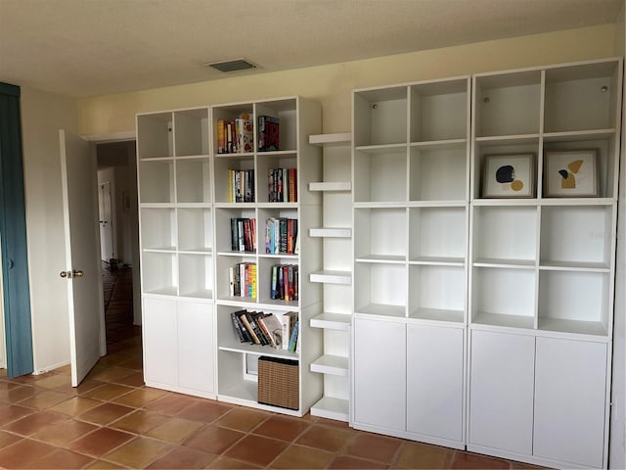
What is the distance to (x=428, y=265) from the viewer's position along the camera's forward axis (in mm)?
3307

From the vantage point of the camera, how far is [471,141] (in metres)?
2.86

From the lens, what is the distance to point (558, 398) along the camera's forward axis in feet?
9.00

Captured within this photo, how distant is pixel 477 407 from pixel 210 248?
231 centimetres

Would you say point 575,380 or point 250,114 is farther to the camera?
point 250,114

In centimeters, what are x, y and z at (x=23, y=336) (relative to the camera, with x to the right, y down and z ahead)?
(-249, 87, 425)

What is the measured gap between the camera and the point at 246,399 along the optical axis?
369 cm

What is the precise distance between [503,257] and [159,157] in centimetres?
278

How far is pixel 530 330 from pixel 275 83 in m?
2.47

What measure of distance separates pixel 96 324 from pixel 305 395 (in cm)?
229

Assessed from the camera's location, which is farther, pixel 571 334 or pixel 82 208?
pixel 82 208

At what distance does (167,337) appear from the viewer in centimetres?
396

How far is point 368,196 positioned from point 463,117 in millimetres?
794

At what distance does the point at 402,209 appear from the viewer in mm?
3373

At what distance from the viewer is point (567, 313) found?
297cm

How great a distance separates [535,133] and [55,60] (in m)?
3.18

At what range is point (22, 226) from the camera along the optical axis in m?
4.20

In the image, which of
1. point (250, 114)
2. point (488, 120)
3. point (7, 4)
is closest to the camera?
point (7, 4)

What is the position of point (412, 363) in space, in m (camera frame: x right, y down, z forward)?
(0.62, 0.81, 3.09)

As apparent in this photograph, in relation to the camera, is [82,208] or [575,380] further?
[82,208]

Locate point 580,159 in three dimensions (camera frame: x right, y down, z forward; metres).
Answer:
(1.53, -0.43, 2.82)

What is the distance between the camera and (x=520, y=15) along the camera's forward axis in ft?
8.75

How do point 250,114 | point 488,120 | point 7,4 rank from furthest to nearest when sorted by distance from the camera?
point 250,114 → point 488,120 → point 7,4
